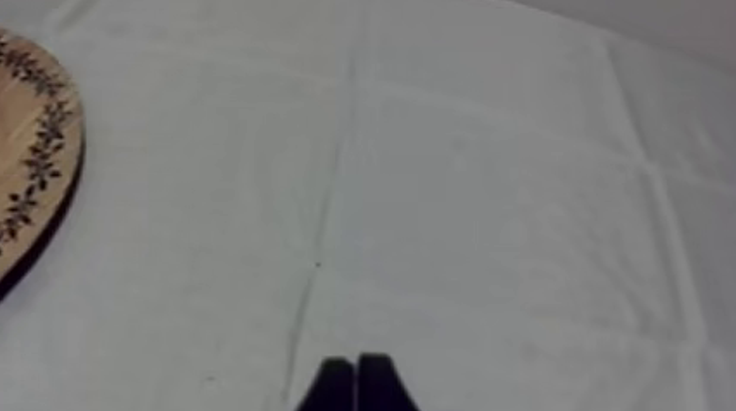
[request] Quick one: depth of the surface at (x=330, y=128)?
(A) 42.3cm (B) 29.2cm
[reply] (A)
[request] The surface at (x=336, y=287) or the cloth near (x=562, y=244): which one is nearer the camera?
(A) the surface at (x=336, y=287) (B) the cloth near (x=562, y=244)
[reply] (A)
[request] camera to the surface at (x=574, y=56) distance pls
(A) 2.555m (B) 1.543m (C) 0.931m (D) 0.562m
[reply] (D)
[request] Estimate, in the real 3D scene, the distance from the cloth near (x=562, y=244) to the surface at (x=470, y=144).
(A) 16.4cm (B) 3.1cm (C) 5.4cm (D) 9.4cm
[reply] (D)
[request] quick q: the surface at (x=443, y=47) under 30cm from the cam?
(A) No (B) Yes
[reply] (A)
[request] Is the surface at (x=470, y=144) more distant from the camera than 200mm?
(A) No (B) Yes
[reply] (B)
